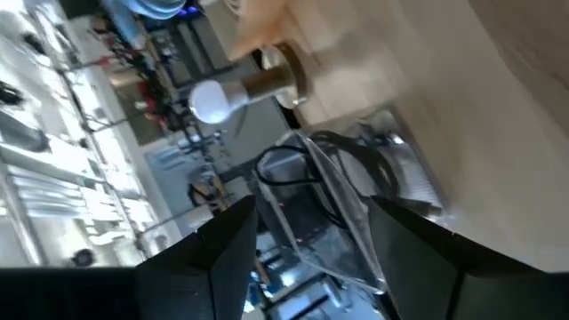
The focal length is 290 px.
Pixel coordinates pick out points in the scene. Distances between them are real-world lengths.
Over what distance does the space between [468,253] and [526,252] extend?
0.210 m

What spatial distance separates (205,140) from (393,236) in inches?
155.83

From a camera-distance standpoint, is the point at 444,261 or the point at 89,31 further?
the point at 89,31

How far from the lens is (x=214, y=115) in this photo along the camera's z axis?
15.78 inches

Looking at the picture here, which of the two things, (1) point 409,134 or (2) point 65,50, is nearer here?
(1) point 409,134

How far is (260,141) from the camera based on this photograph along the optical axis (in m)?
3.617

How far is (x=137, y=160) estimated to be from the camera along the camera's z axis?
147.46 inches

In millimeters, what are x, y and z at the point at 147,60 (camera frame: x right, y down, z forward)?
(-1744, -1285, 3576)

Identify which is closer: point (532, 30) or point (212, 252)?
point (212, 252)

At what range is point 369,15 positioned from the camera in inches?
10.05

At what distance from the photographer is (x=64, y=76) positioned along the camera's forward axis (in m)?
3.571

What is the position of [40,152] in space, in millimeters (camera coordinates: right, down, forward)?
(-2736, -113, 3163)

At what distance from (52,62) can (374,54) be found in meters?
4.588

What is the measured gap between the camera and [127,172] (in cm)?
373.1

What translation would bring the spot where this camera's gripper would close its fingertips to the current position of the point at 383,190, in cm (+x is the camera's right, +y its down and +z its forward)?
(9.2, 1.0, 19.2)

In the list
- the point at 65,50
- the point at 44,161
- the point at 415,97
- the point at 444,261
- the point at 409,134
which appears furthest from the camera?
the point at 65,50

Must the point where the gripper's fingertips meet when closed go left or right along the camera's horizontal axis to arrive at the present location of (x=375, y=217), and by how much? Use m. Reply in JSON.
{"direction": "right", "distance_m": 0.019}

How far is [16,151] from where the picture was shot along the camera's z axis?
2.919 m

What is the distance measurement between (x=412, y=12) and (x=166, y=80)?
12.508ft

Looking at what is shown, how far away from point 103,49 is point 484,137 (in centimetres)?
446.7

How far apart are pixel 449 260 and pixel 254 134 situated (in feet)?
11.876

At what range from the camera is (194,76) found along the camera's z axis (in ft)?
12.011

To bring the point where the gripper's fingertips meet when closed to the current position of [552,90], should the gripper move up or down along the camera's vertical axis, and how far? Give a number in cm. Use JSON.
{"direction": "up", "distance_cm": 6.0}

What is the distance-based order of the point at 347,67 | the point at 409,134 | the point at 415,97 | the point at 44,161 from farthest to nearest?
the point at 44,161 > the point at 347,67 > the point at 409,134 > the point at 415,97

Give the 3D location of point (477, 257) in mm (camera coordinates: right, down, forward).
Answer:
(42, 21, 63)

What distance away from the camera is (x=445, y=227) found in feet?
0.896

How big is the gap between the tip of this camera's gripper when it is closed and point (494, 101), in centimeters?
16.4
